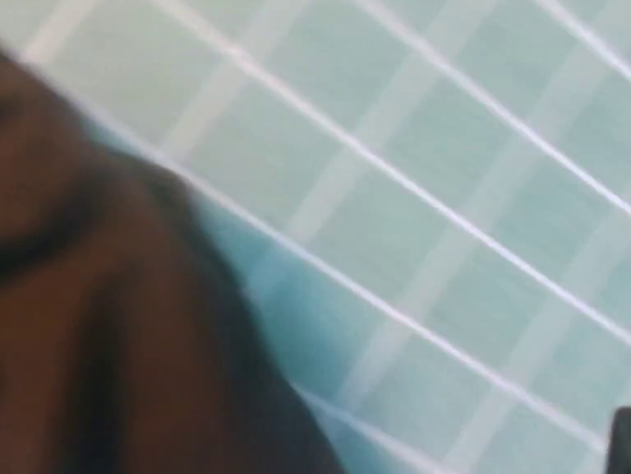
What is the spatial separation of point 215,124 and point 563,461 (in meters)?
0.163

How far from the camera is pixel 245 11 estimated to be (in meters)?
0.230

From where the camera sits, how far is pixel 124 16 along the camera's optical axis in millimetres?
227

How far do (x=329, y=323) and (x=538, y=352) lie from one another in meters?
0.072

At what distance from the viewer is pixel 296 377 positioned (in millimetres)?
240

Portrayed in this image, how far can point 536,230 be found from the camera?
0.791ft

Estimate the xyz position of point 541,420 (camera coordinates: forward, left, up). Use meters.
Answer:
(0.248, -0.078, -0.064)

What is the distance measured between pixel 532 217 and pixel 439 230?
32 millimetres

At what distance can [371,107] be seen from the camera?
23.3 centimetres

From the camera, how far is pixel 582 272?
244 mm

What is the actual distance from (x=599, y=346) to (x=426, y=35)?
120 mm

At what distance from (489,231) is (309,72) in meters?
0.076

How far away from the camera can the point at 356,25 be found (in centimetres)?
23.2

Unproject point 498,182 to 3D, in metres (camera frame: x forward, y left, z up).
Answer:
(0.238, -0.059, 0.018)

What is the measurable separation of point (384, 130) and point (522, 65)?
50mm

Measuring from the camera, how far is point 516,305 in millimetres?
243

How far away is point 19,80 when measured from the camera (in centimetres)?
22.7

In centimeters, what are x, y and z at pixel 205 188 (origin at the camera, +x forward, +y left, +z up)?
(23.0, 3.2, 1.4)
